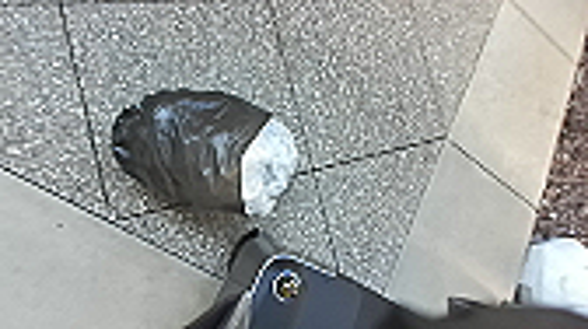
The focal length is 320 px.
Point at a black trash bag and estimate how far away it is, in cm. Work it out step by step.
Location: (183, 138)
Edge pixels: (170, 200), (199, 91)
Apparent size = sqrt((199 - 170)^2 + (200 - 91)^2) = 113 px
Real size: about 25.3 cm
Depth = focal length * real size / apparent size = 320 * 25.3 / 113 = 71.6 cm
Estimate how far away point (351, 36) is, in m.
1.199
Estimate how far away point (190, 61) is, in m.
0.937
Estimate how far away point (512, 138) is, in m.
1.492
